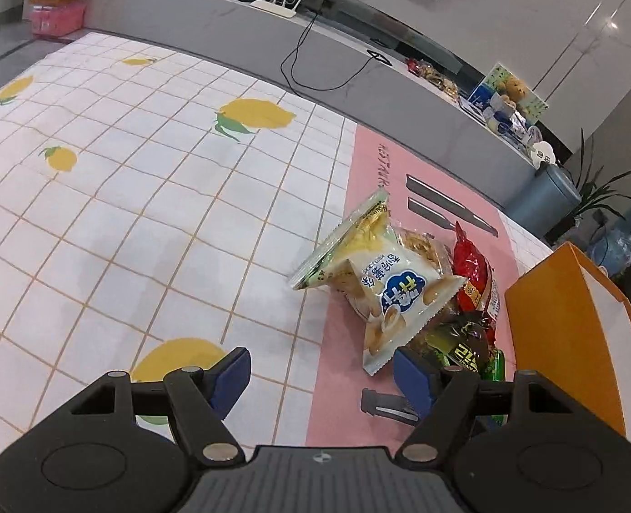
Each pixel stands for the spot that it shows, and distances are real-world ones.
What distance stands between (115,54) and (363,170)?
413 mm

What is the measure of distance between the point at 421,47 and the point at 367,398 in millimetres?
1645

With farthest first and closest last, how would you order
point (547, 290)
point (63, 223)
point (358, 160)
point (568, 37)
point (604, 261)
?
point (604, 261) → point (568, 37) → point (358, 160) → point (547, 290) → point (63, 223)

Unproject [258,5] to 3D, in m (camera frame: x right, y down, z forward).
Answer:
(-0.245, -1.061, 1.139)

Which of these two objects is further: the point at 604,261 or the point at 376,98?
the point at 604,261

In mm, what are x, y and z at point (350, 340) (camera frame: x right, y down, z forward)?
(27, 65, 261)

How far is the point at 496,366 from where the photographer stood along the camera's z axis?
0.273 m

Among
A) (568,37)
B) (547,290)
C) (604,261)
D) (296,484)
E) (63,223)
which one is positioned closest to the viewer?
(296,484)

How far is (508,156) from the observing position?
1.376 metres

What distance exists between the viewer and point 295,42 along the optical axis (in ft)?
3.955

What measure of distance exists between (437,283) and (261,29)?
138.1 centimetres

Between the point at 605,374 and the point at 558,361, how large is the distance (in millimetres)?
60

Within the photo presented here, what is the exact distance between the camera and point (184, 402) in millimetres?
76

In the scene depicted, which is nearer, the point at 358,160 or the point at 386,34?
the point at 358,160

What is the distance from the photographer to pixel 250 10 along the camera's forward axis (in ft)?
3.665

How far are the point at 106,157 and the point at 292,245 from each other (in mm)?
198

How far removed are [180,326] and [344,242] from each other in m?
0.128

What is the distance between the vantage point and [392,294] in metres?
0.228

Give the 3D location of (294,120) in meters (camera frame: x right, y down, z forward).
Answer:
(-0.028, -0.180, 0.425)

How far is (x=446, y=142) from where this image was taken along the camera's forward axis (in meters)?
1.411

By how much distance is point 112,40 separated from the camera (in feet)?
1.331

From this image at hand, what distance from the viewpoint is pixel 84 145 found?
0.871 ft

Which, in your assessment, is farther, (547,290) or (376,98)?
(376,98)
